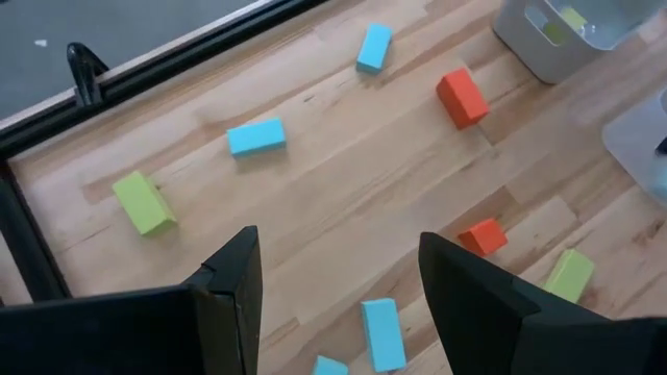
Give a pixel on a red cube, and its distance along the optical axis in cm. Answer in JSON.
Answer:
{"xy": [483, 234], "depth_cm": 34.7}

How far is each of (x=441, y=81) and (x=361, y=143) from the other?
0.400 feet

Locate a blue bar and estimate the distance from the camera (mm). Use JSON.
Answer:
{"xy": [383, 332], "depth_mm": 320}

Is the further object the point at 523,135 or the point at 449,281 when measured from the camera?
the point at 523,135

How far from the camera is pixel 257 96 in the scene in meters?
0.397

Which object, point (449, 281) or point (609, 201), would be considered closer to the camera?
point (449, 281)

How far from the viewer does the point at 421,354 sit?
13.34 inches

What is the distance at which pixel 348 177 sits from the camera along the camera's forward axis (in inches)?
14.98

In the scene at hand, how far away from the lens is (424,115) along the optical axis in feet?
1.339

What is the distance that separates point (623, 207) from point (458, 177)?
0.205 metres

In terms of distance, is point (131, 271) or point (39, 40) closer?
point (131, 271)

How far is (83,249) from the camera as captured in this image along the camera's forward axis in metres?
0.339

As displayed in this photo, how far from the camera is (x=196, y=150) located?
1.230 ft

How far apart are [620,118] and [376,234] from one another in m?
0.322

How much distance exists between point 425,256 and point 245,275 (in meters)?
0.050

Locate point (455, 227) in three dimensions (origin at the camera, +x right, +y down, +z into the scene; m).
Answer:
(0.134, 0.041, 0.376)

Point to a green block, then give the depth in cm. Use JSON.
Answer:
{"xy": [568, 275], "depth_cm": 35.7}

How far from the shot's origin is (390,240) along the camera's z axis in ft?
1.202

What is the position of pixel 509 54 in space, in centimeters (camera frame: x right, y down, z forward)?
(22.8, -17.9, 44.1)

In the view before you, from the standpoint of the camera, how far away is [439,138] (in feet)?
1.318
